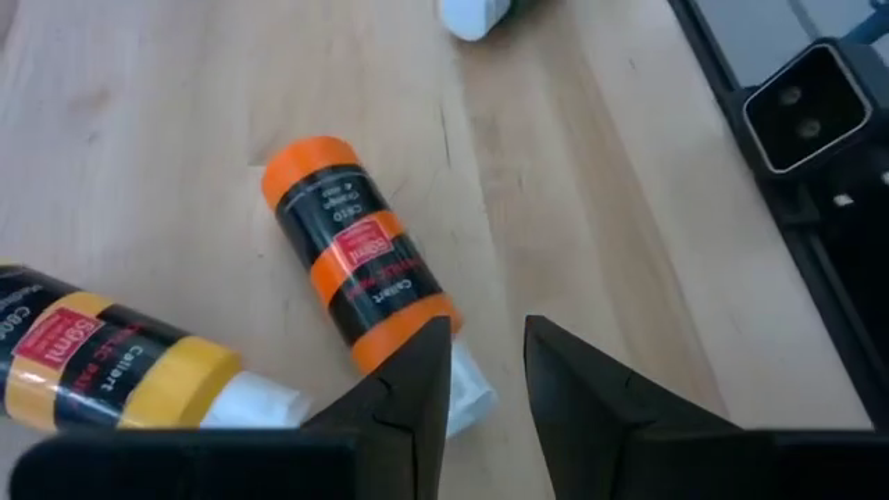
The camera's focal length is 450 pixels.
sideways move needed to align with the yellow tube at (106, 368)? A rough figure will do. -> The left/right displacement of the yellow tube at (106, 368) relative to the tool tip is 90 millimetres to the left.
